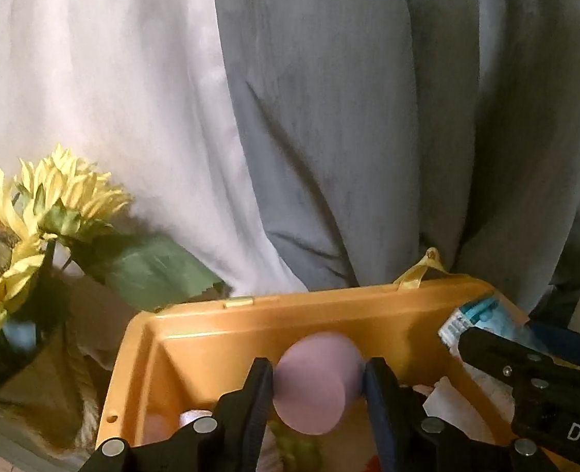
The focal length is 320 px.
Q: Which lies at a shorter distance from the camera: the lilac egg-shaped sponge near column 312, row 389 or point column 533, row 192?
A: That's the lilac egg-shaped sponge near column 312, row 389.
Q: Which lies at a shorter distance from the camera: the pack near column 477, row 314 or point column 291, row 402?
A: That's point column 291, row 402.
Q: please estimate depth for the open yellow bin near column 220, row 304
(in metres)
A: Roughly 0.214 metres.
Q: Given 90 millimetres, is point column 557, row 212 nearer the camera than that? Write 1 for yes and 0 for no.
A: 0
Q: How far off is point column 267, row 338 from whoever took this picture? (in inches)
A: 8.4 inches.
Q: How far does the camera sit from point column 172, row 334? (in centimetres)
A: About 19.9 centimetres.
